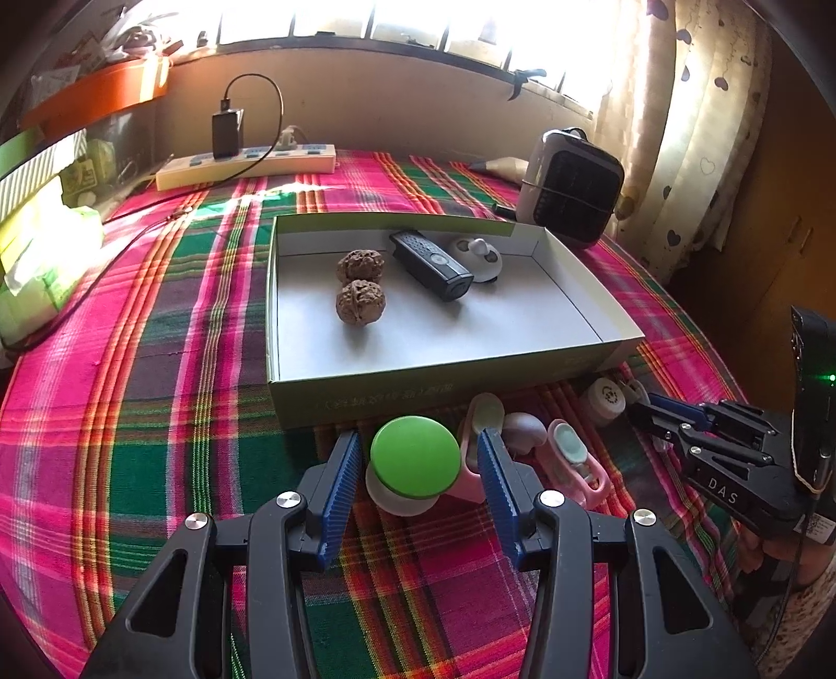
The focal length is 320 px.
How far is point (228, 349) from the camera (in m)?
0.16
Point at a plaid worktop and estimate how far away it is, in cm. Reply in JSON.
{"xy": [157, 397], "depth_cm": 12.8}
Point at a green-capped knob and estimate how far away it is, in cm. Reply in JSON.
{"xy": [416, 460], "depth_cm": 11.1}
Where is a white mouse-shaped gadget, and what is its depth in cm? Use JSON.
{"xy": [478, 259], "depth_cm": 23.8}
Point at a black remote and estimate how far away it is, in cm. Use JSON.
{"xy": [431, 264], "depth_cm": 20.8}
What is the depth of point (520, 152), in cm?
57.6
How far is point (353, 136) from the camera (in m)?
0.49
